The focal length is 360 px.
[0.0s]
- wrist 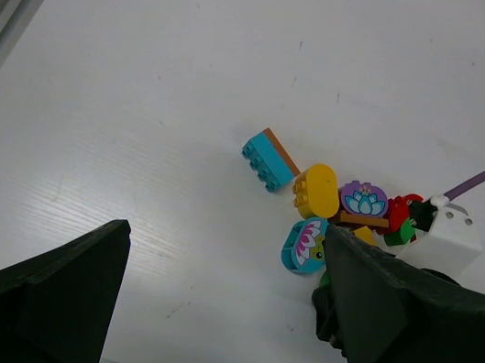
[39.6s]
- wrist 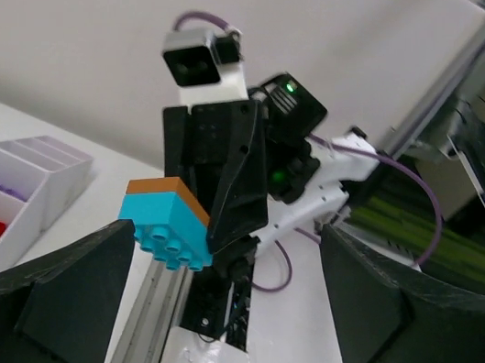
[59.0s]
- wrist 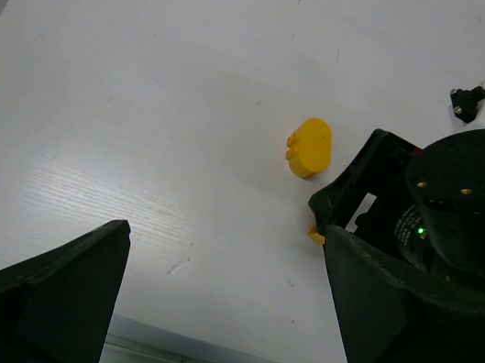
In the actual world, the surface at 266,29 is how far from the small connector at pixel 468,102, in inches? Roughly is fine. 10
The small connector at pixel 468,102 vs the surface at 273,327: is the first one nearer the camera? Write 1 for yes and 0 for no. 1
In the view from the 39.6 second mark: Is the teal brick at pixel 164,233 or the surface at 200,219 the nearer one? teal brick at pixel 164,233
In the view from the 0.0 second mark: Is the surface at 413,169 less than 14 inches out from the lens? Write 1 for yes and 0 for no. 0
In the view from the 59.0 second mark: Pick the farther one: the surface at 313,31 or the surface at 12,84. surface at 313,31
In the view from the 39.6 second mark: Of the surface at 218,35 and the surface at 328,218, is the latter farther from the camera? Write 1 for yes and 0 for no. 1
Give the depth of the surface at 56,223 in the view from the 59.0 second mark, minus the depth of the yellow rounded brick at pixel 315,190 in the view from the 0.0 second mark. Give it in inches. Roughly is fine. -2
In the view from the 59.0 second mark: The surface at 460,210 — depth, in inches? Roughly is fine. 6
